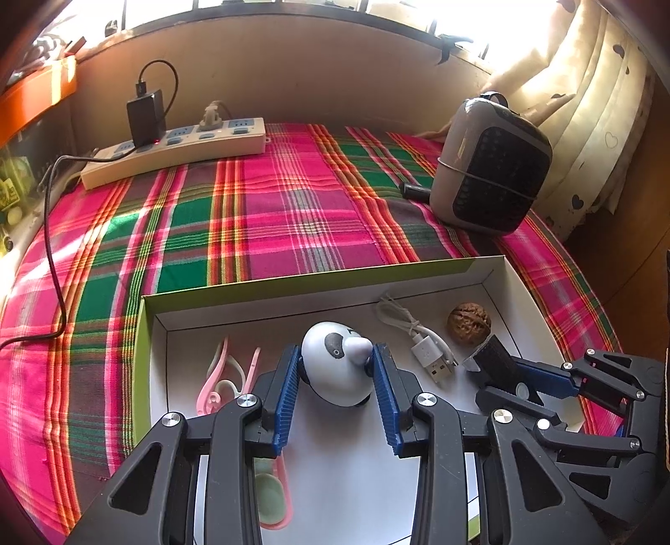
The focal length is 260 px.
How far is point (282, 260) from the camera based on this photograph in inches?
6.81

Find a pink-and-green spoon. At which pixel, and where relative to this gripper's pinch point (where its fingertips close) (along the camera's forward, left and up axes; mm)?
(270, 499), offset (-59, 25, -48)

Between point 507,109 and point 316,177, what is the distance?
0.201 m

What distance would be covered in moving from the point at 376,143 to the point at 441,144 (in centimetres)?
17.6

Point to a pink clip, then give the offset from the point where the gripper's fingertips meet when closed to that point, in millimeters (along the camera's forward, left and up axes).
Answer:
(228, 377), offset (-20, 51, -10)

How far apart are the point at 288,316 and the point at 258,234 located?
0.075 m

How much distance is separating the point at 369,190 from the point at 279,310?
0.554 ft

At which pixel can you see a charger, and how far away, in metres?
[146,119], 0.190 metres

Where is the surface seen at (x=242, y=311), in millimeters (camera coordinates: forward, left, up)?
(132, 49, -14)

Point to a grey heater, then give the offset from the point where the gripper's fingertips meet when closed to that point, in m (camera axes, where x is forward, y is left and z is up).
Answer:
[490, 167], offset (0.047, -0.135, 0.136)

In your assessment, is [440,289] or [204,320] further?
[440,289]

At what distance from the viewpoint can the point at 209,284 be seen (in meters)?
0.151

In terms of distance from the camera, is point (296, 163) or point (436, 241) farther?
point (296, 163)

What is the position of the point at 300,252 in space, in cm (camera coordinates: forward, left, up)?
(17.9, 2.5, 2.3)

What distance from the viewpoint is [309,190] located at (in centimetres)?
23.0

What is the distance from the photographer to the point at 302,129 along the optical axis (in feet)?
1.095

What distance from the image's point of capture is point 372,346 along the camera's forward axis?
11.5 cm

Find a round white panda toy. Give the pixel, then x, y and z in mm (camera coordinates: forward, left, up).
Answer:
(335, 369), at (109, 0, -37)

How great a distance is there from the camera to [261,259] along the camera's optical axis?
0.171 meters

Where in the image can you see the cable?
(423, 344)

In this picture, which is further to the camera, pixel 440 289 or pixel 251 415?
pixel 440 289

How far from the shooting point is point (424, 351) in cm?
13.8

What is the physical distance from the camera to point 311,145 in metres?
0.299
